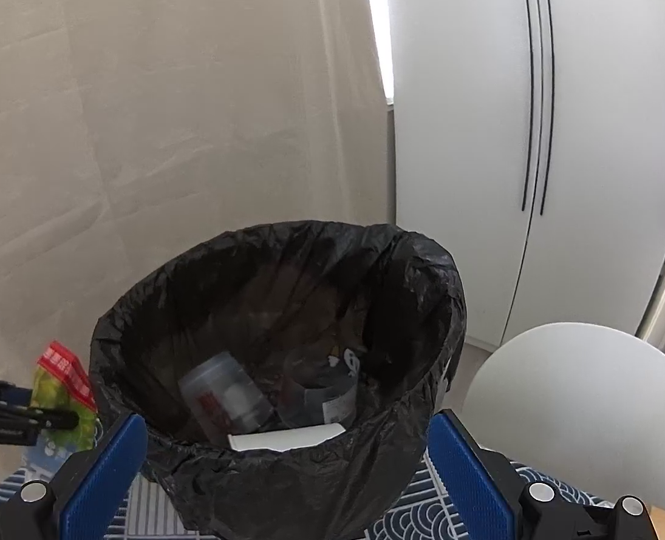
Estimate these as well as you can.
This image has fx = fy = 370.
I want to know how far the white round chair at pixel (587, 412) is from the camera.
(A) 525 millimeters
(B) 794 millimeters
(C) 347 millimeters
(C)

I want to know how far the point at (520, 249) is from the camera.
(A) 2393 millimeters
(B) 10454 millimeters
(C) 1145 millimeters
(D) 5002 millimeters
(C)

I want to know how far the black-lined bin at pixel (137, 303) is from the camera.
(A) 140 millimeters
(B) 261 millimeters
(B)

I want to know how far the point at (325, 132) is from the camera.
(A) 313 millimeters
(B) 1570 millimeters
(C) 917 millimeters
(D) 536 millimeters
(C)

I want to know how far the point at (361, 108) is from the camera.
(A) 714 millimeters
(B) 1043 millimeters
(B)

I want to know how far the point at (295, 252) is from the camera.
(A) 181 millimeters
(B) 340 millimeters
(B)

